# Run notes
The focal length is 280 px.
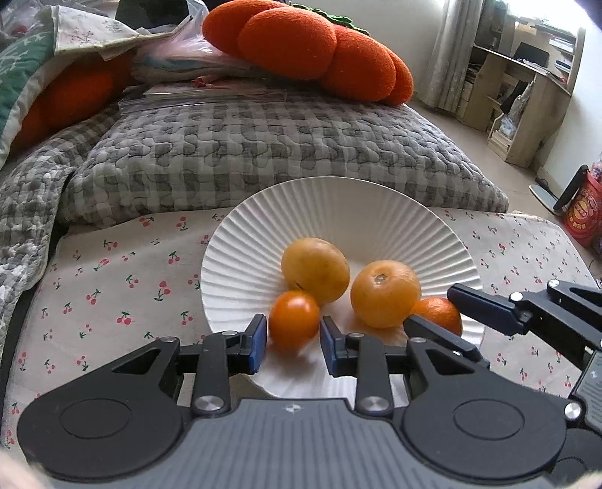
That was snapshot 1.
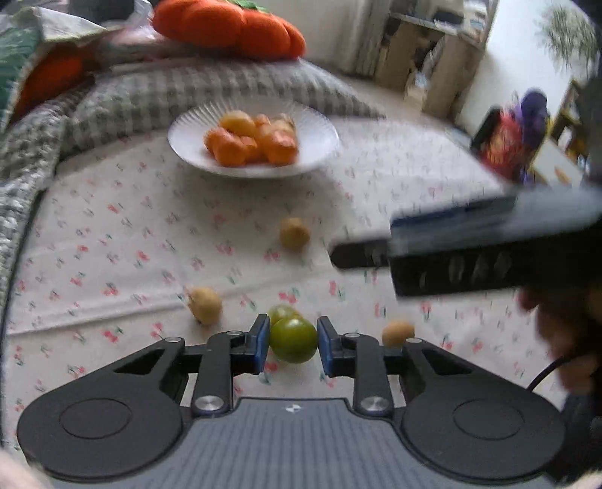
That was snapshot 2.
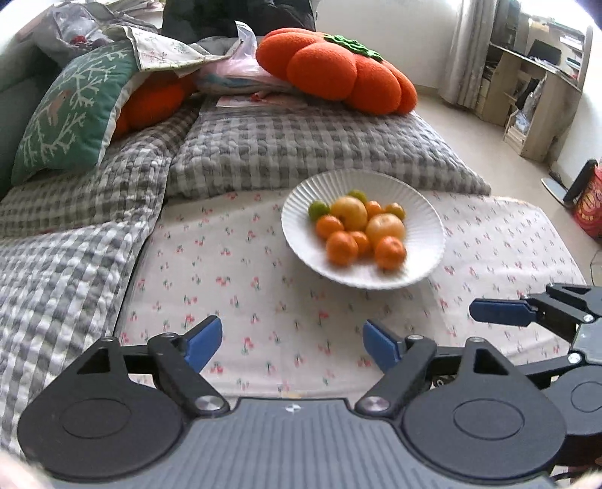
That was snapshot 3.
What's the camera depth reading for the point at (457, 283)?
0.331 meters

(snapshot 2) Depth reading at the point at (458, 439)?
0.042 meters

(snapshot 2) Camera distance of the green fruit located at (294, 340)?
0.139 meters

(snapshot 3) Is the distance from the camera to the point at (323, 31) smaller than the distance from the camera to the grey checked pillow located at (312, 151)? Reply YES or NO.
NO

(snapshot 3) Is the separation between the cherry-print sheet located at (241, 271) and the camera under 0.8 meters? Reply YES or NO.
YES

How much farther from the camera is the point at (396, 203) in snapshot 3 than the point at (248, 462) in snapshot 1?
0.318 meters

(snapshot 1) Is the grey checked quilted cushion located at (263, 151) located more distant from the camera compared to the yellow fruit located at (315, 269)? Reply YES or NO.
YES

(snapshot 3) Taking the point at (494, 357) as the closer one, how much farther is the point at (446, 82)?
1.652 meters

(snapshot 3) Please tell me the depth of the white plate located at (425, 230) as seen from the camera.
0.342 meters

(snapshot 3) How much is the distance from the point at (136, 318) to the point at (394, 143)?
0.480 meters

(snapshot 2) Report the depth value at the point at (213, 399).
0.063 meters

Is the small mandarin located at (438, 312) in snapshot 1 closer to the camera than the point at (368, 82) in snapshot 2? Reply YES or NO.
YES

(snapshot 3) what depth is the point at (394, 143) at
0.437 meters

